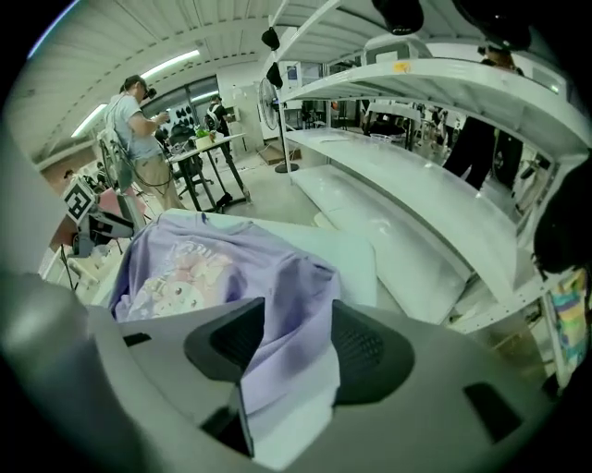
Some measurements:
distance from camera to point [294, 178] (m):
1.57
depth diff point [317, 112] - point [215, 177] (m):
1.39
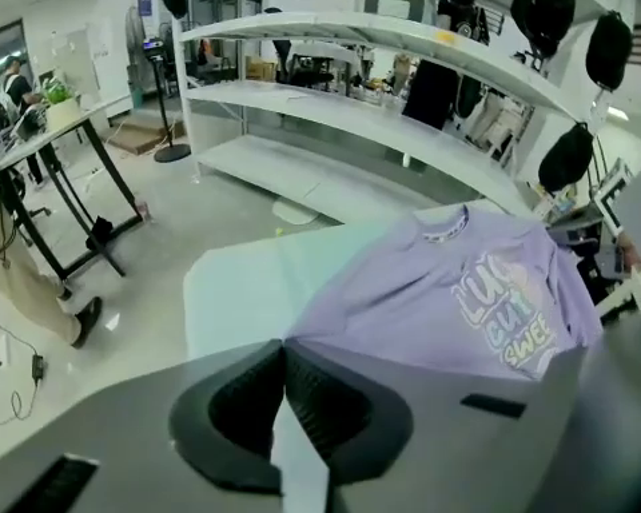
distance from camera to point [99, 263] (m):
0.71
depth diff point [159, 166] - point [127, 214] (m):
0.40
